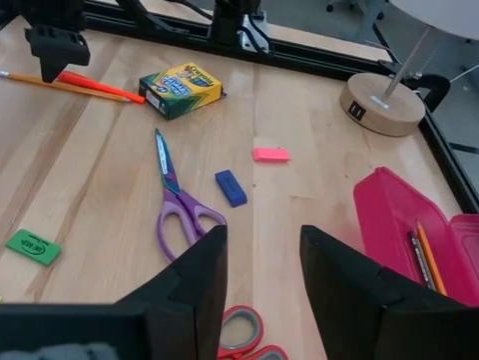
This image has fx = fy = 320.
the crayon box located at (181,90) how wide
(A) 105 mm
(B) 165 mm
A

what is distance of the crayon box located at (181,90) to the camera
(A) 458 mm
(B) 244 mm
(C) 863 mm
A

